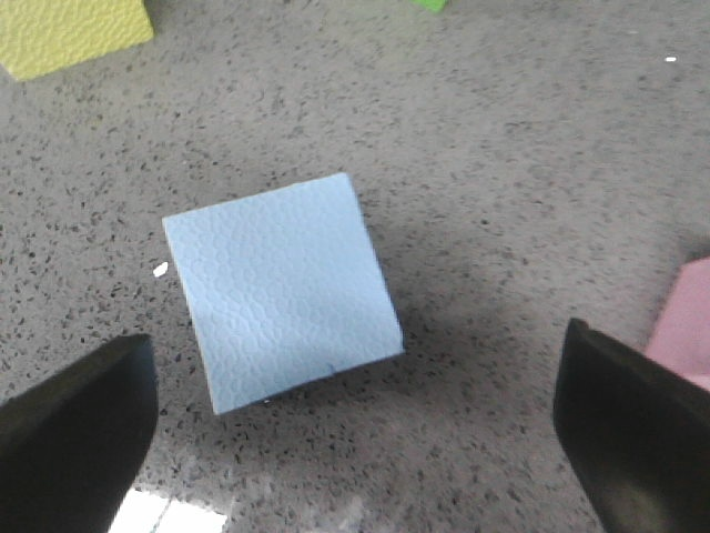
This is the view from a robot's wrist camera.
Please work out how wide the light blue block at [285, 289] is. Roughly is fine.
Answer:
roughly 57 mm
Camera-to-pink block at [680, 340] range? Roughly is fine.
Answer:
That's 222 mm.
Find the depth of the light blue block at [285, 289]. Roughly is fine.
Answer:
It's about 163 mm away.
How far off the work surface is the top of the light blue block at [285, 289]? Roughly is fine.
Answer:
Its top is 61 mm up.
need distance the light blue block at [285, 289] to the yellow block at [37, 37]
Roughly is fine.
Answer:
Around 147 mm.
